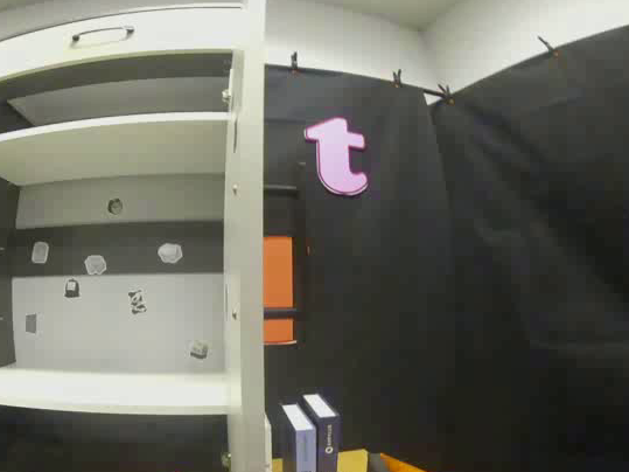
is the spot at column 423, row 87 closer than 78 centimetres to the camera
no

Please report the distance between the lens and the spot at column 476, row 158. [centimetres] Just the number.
109.4

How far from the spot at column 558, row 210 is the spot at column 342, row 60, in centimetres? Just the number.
92.6

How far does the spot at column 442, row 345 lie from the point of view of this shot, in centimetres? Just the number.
103.5

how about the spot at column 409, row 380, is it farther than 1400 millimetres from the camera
no

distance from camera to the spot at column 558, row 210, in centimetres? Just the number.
84.2

